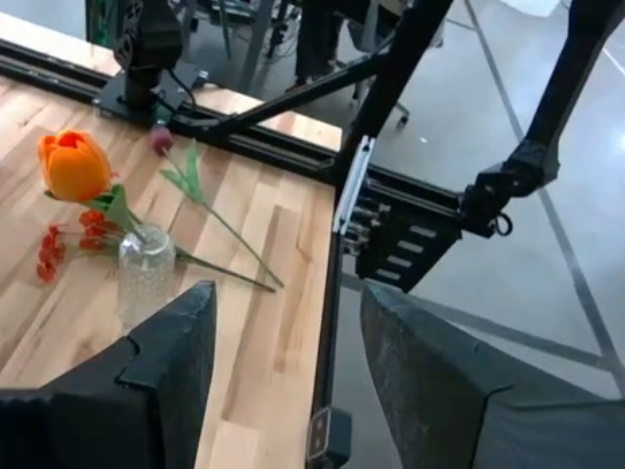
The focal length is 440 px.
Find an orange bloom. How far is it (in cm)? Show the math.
Location: (74, 161)
Edges: (64, 130), (85, 201)
Apparent size = √((85 − 64)² + (201 − 130)²) = 74 px
Physical size ≈ 4.0 cm
Depth = focal length × physical size / apparent size = 440 × 4.0 / 74 = 23.8 cm
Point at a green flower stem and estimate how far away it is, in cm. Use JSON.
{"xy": [196, 199], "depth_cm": 63.8}
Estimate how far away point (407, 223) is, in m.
0.751
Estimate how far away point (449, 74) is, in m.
3.419
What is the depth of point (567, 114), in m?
0.621
